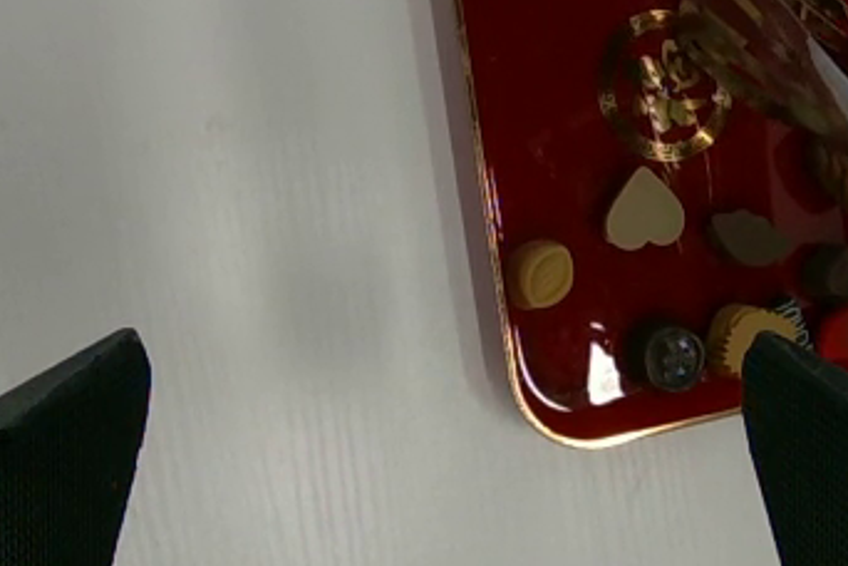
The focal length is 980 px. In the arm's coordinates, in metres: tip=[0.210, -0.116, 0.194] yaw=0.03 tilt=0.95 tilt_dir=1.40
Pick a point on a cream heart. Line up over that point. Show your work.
Cream heart: pixel (648, 214)
Where the gripper would land: (302, 320)
Offset right in the picture ≈ 0.118 m
Offset up in the picture ≈ 0.036 m
Picture right, in the arm's axes = (cos(yaw), sin(yaw)) = (cos(0.03), sin(0.03)) = (1.000, 0.030)
Picture up, in the arm's axes = (-sin(yaw), cos(yaw)) = (-0.030, 1.000)
Move = offset right × picture right + offset up × picture up = 0.118 × (1.000, 0.030) + 0.036 × (-0.030, 1.000) = (0.117, 0.040) m
Goal = tip + move = (0.210, -0.116) + (0.117, 0.040) = (0.327, -0.076) m
Length of the move = √(0.117² + 0.040²) = 0.124 m
Lined up to begin with (within 0.02 m)? 0.124 ≥ 0.02, so no
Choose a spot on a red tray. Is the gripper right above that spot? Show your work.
Red tray: pixel (539, 21)
Where the gripper would land: (302, 320)
Offset right in the picture ≈ 0.081 m
Offset up in the picture ≈ 0.105 m
Picture right, in the arm's axes = (cos(yaw), sin(yaw)) = (cos(0.03), sin(0.03)) = (1.000, 0.030)
Picture up, in the arm's axes = (-sin(yaw), cos(yaw)) = (-0.030, 1.000)
Move = offset right × picture right + offset up × picture up = 0.081 × (1.000, 0.030) + 0.105 × (-0.030, 1.000) = (0.078, 0.107) m
Goal = tip + move = (0.210, -0.116) + (0.078, 0.107) = (0.288, -0.009) m
Length of the move = √(0.078² + 0.107²) = 0.132 m
Lined up (within 0.02 m)? 0.132 ≥ 0.02, so no
